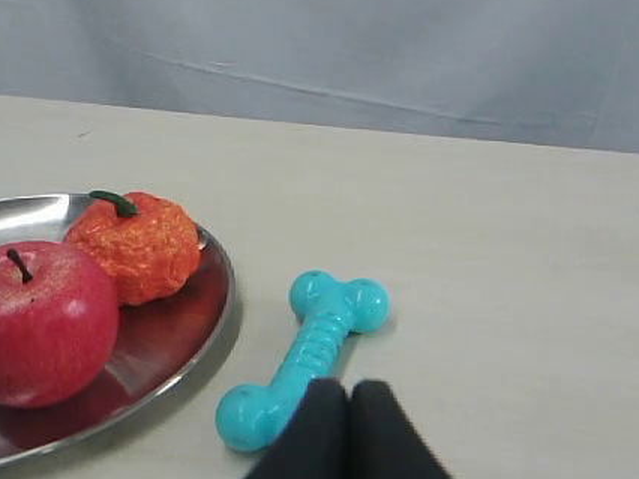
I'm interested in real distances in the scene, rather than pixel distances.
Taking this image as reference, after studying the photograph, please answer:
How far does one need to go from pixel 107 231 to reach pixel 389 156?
0.954 feet

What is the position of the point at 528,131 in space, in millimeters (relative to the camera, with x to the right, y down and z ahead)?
(291, -150, 1027)

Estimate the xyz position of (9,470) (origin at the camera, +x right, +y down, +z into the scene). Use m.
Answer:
(-0.144, 0.108, 0.349)

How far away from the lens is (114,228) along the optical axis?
0.435m

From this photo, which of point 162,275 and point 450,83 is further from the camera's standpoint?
point 450,83

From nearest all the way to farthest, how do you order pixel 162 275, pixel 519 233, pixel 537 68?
pixel 162 275 → pixel 519 233 → pixel 537 68

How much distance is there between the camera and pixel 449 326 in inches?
17.35

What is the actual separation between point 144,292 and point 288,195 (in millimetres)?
179

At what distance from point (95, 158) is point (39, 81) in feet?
1.801

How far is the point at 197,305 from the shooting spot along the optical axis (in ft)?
1.473

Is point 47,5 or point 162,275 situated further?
point 47,5

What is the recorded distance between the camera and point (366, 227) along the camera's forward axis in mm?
541

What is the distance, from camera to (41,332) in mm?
345

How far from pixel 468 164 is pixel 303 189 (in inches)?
5.82

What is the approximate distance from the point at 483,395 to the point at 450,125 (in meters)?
0.706

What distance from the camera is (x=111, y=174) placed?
61.6 centimetres

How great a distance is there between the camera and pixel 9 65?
1110 millimetres

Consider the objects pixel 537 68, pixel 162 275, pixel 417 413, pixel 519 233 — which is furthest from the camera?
pixel 537 68

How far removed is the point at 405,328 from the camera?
0.439 m

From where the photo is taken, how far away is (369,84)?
40.77 inches

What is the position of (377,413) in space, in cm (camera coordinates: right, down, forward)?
(0.8, 2.4, 10.2)

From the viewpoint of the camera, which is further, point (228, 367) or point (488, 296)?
point (488, 296)

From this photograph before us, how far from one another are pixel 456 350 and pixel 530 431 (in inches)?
2.67
